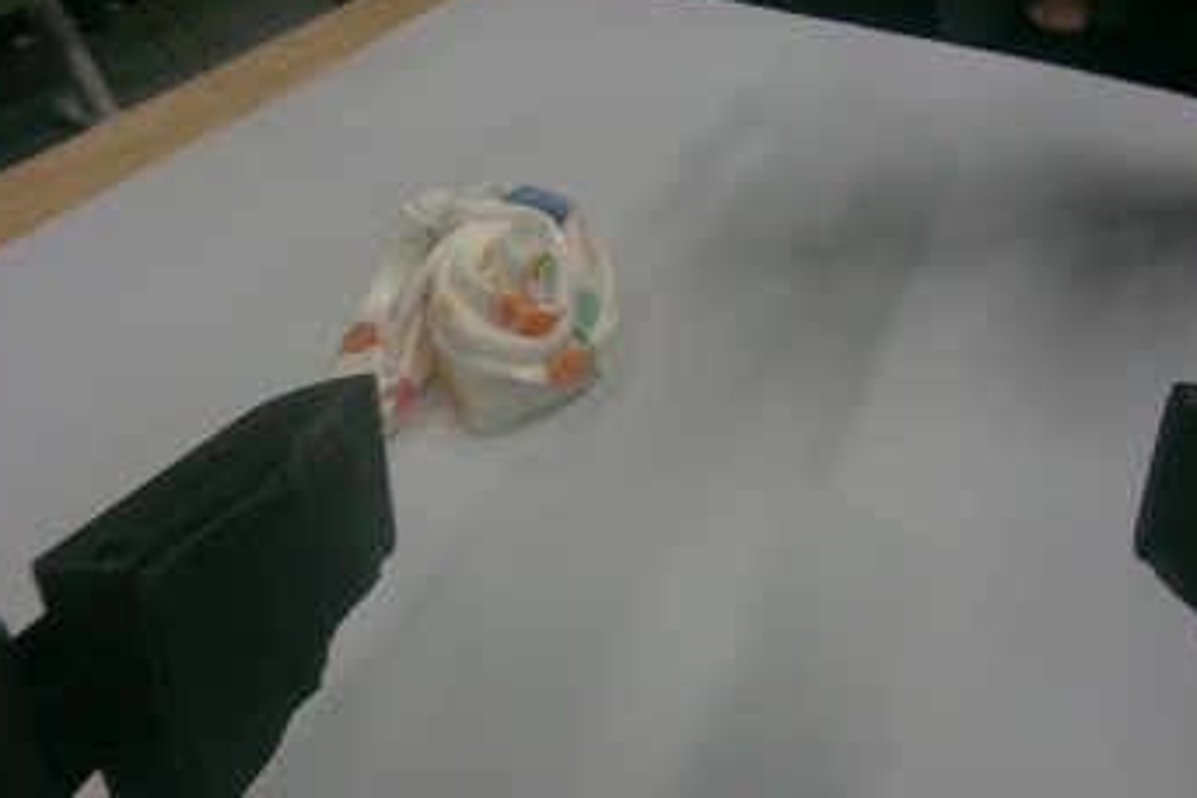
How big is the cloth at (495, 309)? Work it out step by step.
Actual span ≈ 9.5 cm
Opposite edges: (362, 309), (614, 309)
Span in pixels = 614 − 362 = 252 px
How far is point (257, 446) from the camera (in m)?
0.070
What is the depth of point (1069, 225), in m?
0.369
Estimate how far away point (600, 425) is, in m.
0.274
